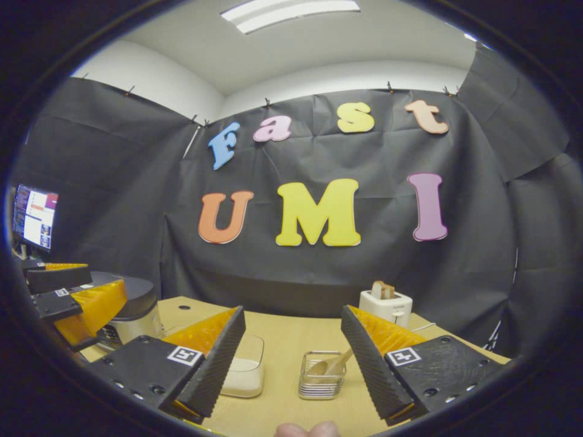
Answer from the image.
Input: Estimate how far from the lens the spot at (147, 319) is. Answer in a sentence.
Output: The estimated depth of the spot at (147, 319) from the camera is 0.262 meters.
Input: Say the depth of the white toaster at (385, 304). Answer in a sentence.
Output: From the viewpoint of this photo, the white toaster at (385, 304) is 0.468 meters away.
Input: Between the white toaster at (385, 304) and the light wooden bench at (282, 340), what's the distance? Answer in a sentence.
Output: The Euclidean distance from the white toaster at (385, 304) to the light wooden bench at (282, 340) measures 0.343 meters.
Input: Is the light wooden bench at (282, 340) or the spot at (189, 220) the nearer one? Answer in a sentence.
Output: Checking the light wooden bench at (282, 340) against the spot at (189, 220), the one with less depth is the light wooden bench at (282, 340).
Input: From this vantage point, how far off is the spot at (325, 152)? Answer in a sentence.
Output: From the lens, the spot at (325, 152) is about 0.904 meters away.
